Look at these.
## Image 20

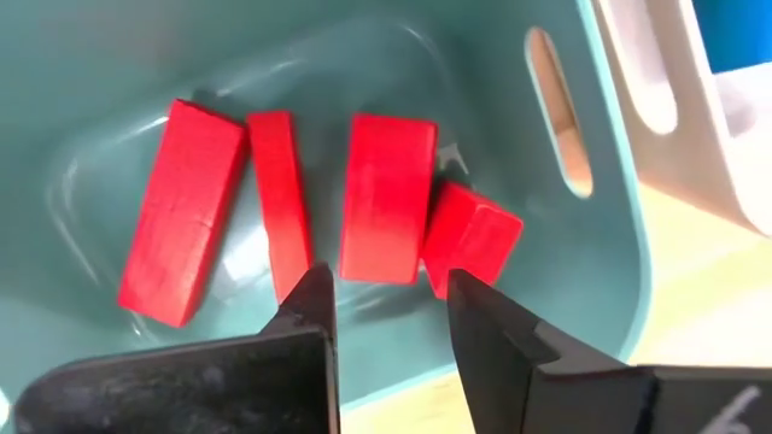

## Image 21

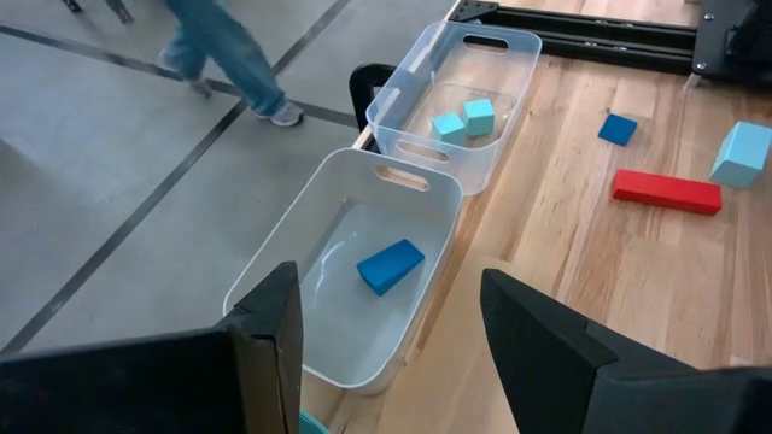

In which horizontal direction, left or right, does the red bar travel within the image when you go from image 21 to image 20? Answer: left
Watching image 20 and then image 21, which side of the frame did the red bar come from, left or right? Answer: left
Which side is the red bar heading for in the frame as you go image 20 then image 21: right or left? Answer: right
